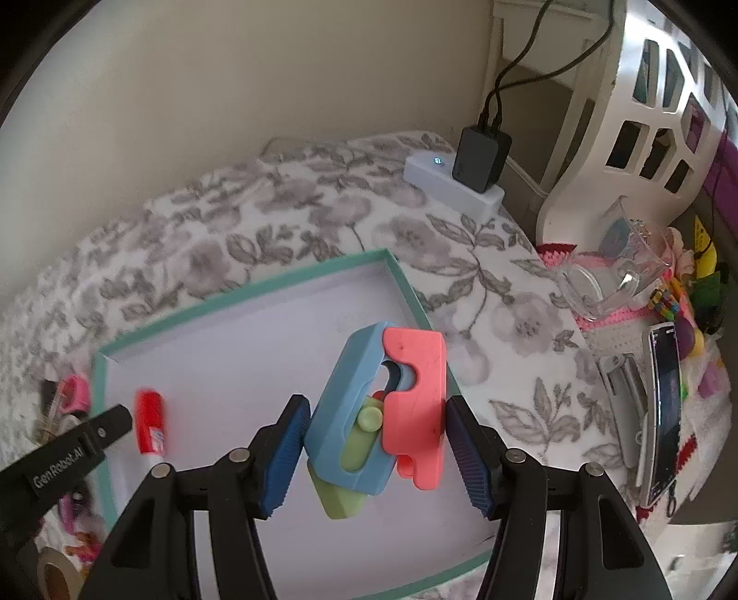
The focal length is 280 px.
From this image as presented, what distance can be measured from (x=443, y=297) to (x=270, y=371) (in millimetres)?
148

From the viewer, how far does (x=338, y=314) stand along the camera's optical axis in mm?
219

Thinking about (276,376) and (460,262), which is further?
(460,262)

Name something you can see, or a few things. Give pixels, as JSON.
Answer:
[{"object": "glass", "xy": [614, 273]}]

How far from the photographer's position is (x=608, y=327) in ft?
0.741

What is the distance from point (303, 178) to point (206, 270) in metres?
0.164

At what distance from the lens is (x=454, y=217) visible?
278 millimetres

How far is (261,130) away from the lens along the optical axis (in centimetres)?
33.5

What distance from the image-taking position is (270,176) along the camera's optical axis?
1.042 ft

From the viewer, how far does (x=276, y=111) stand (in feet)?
1.036

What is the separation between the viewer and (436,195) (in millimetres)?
289

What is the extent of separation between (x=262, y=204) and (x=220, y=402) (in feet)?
0.733

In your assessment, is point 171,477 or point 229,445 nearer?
point 171,477

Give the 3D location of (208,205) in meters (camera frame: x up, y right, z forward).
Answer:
(0.153, -0.213, 0.295)

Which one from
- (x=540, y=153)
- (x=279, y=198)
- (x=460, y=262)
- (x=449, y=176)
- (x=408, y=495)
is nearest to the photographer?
(x=408, y=495)

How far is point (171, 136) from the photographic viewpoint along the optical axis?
10.97 inches

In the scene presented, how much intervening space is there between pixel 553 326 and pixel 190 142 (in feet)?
1.751

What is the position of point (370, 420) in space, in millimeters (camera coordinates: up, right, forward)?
(-36, -1, 105)
